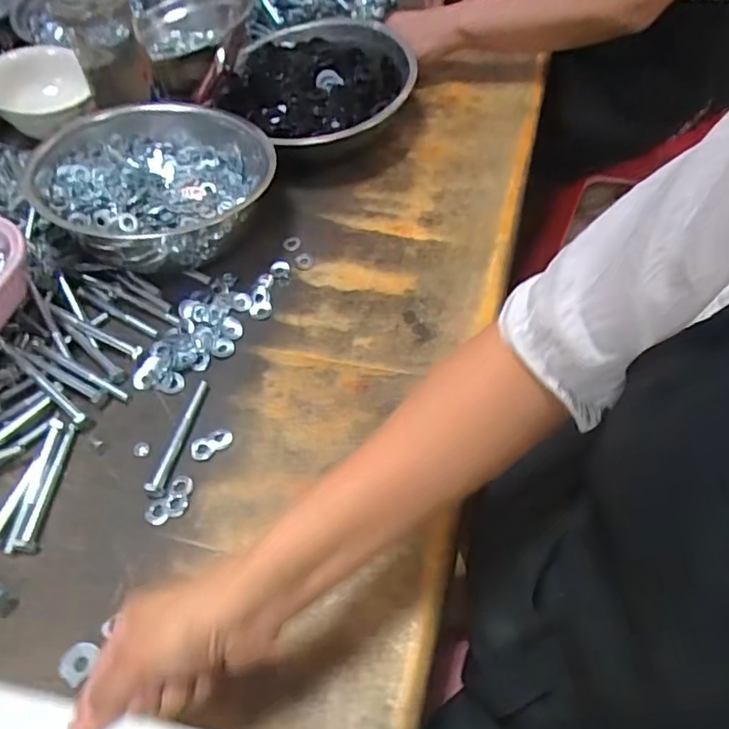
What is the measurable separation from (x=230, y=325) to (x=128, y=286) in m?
0.129

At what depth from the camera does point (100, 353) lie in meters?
0.565

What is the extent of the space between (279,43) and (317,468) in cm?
61.8

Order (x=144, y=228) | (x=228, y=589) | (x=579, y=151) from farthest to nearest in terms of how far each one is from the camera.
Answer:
(x=579, y=151)
(x=144, y=228)
(x=228, y=589)

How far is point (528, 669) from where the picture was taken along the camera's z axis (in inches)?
15.88

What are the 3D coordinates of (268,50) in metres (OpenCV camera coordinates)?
(-0.128, -0.416, 0.779)

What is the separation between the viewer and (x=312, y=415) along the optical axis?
0.520 metres

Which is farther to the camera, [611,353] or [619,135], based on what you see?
[619,135]

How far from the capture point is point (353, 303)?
59.2cm

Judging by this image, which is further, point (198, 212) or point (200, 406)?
point (198, 212)

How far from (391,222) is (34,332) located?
397 millimetres

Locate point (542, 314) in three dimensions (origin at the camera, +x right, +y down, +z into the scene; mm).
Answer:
(103, -29, 330)

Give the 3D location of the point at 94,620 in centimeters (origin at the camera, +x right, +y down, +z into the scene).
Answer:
(-20.5, 19.5, 42.6)

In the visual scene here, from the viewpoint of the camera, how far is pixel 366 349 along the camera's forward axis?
1.835 ft

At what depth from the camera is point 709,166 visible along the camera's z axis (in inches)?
9.88

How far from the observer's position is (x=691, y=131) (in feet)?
3.516

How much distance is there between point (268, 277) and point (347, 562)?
37.4 cm

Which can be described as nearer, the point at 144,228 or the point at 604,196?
the point at 144,228

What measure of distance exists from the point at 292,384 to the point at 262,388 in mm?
30

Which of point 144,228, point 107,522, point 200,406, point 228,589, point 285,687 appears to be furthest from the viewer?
point 144,228

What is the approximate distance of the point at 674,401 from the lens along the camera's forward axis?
0.880 feet

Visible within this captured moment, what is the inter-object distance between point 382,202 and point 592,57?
518 mm

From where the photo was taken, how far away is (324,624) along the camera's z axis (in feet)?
1.345
